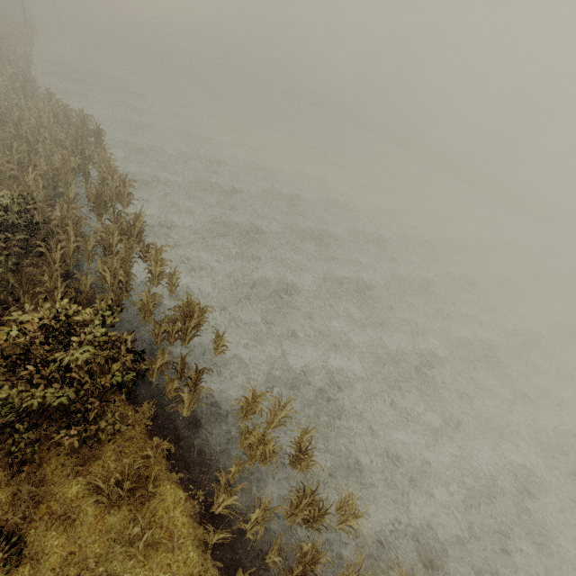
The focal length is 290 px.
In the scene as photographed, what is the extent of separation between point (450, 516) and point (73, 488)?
10.0 meters

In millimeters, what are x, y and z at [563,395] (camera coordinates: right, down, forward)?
(13851, 5400, 14461)

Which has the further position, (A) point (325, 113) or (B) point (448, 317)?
(A) point (325, 113)

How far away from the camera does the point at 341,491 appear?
8078 millimetres

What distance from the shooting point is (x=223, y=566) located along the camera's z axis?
20.2 feet

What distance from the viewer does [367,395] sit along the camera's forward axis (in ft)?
35.4

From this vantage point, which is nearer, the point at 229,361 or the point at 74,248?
the point at 229,361

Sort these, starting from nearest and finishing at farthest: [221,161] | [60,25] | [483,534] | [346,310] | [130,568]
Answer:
1. [130,568]
2. [483,534]
3. [346,310]
4. [221,161]
5. [60,25]

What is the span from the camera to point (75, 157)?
48.4 feet

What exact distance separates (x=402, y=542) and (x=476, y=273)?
20.5 meters

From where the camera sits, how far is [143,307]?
952 cm

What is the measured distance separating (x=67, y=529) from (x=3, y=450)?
2241mm

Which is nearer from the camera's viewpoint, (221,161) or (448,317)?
(448,317)

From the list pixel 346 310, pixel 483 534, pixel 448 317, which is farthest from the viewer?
pixel 448 317

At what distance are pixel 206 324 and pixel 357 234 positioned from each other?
14.0 metres

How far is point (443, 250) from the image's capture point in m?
23.9

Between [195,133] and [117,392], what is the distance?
26007 millimetres

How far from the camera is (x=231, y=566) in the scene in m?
6.21
